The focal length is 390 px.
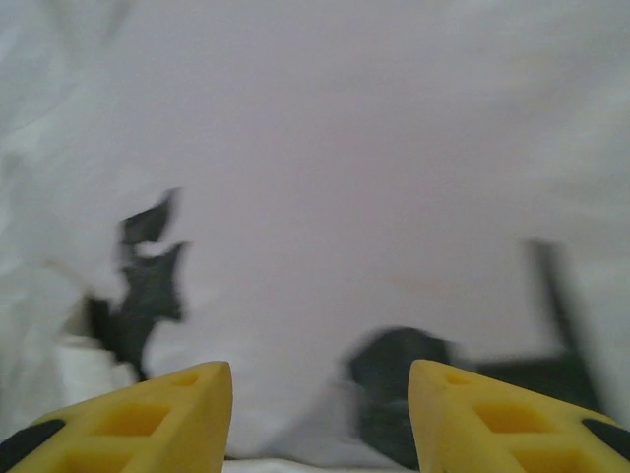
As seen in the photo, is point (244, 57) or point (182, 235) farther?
point (182, 235)

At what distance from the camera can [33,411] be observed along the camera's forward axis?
29.8cm

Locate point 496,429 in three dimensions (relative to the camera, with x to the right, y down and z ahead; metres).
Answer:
(0.034, 0.037, 0.072)

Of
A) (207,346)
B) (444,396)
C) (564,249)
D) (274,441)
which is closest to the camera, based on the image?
(444,396)

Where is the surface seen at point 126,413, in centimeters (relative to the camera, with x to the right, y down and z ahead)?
(-3.5, 3.3, 7.0)

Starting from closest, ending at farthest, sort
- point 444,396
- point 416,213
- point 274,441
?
1. point 444,396
2. point 416,213
3. point 274,441

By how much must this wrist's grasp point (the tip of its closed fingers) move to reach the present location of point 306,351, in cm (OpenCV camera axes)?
(-0.6, 2.1, 9.1)

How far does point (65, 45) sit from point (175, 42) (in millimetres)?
114

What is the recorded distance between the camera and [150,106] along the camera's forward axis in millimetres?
234

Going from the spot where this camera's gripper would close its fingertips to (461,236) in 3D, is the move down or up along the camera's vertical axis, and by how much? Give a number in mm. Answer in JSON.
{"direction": "up", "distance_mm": 34}

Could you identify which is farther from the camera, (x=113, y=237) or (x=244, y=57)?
(x=113, y=237)

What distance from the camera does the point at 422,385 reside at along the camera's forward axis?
8.2cm

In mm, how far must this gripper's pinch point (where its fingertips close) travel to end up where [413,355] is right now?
78

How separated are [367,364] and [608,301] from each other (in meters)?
0.093

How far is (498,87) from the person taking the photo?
0.145m

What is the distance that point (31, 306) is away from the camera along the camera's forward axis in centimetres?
29.9

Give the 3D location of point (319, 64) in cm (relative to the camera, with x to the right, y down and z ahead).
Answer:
(0.0, -7.9, 18.0)

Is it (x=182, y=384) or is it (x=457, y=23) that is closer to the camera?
(x=182, y=384)

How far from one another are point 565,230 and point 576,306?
27 mm

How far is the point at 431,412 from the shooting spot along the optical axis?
0.077m

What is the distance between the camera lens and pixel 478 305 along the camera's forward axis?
0.487 feet

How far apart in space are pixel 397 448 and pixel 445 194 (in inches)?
4.31

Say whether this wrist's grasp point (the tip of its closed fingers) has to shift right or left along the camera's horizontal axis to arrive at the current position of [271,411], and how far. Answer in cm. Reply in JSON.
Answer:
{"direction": "left", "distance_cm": 2.5}

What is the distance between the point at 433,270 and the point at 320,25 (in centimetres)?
12.4

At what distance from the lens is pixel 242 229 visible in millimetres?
201

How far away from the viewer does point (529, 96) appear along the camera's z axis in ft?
0.459

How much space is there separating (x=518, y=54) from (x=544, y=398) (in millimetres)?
124
